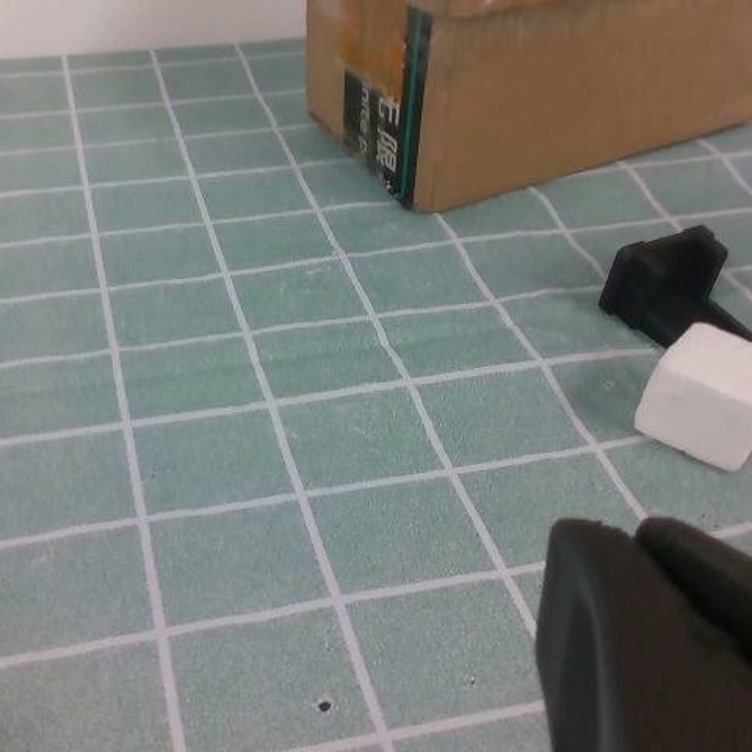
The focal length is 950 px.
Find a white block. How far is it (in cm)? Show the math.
Location: (702, 403)
Edges: (687, 453), (734, 335)
Apparent size = sqrt((734 - 687)**2 + (453 - 335)**2) = 127 px
Actual size ~ 4.0 cm
Depth = focal length * actual size / apparent size = 950 * 4.0 / 127 = 29.9 cm
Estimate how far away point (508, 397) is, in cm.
32.2
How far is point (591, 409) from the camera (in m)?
0.318
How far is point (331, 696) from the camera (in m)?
0.239
